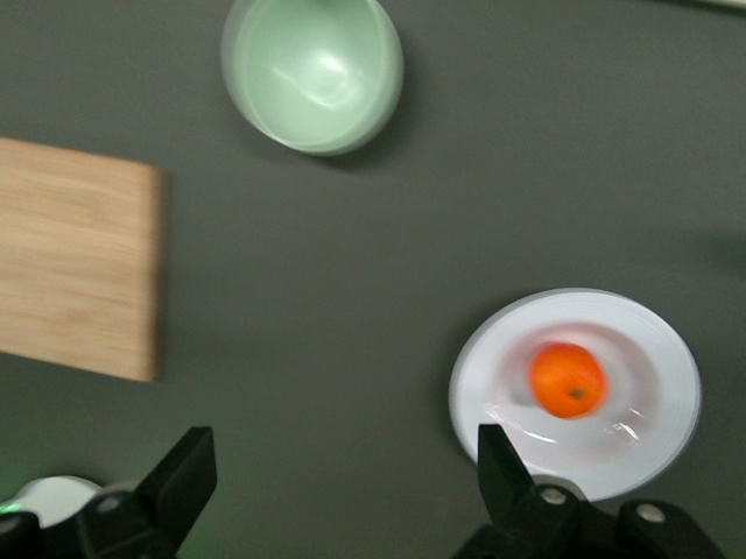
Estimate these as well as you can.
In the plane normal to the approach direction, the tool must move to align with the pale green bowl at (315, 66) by forty-five millimetres left and two hundred thirty-six millimetres up.
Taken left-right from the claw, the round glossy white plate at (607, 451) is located two hundred forty-four millimetres right.
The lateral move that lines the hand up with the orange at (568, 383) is one hundred eighty millimetres right.
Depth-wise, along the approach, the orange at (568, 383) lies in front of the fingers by two hundred thirty-two millimetres.
